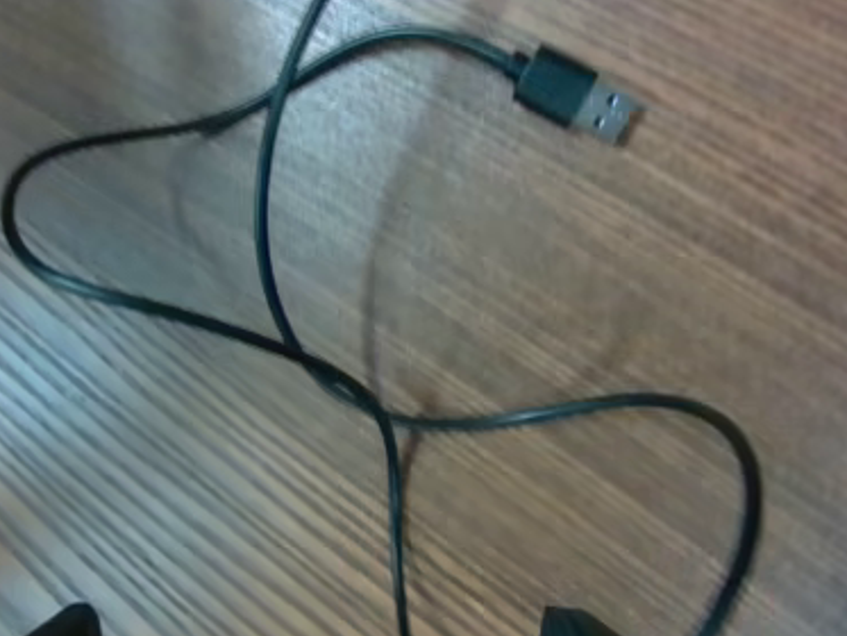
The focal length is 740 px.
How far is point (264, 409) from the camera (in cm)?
23.9
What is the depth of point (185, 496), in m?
0.254
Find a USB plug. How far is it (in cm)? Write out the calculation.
Position in the image: (562, 89)
Opposite edges: (520, 69), (630, 124)
Size in pixels = √((630 − 520)² + (124 − 69)²) = 123 px
True size ≈ 3.2 cm
Depth = focal length × true size ÷ size in pixels = 740 × 3.2 ÷ 123 = 19.3 cm
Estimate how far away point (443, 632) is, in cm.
22.5
